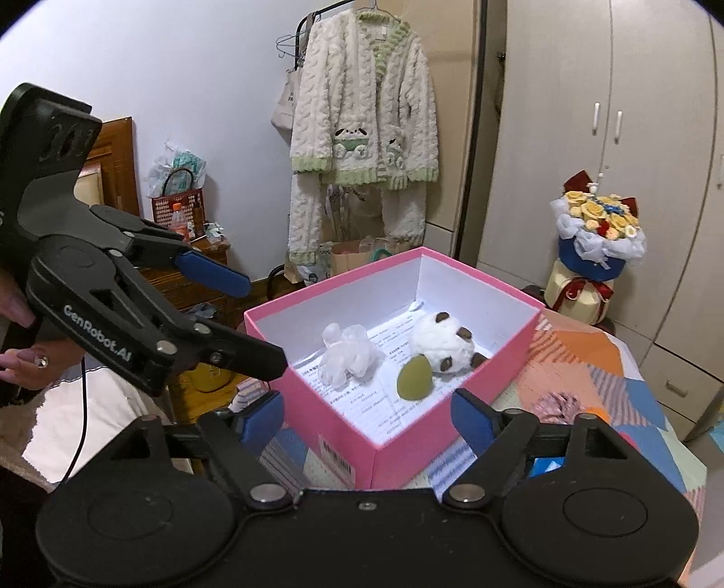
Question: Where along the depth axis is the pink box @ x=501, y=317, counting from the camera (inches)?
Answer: About 16 in.

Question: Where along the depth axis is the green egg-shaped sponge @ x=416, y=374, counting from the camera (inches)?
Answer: About 15 in.

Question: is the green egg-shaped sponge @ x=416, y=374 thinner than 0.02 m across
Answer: No.

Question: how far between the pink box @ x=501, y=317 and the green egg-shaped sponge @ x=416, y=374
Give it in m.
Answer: About 0.15 m.

